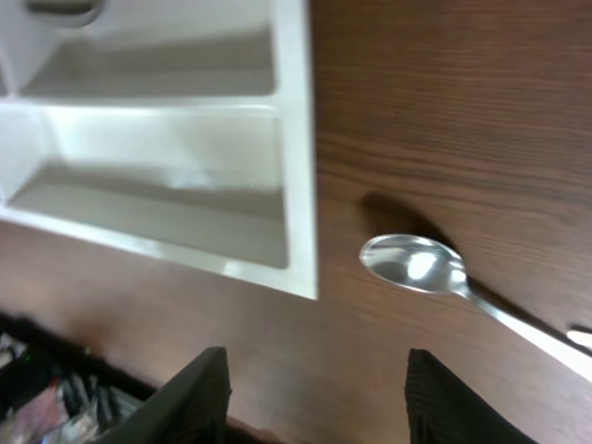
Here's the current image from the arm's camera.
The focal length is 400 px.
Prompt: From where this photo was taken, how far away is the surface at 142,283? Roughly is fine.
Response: It's about 42 cm away.

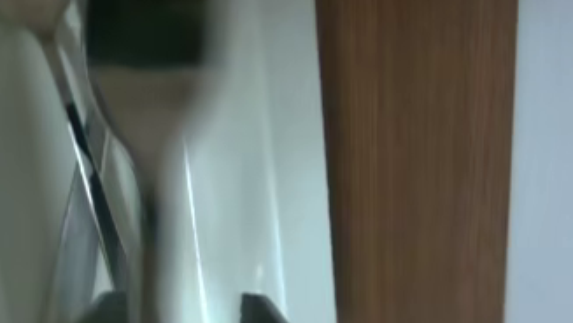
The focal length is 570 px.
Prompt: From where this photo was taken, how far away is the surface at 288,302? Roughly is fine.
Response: It's about 20 cm away.

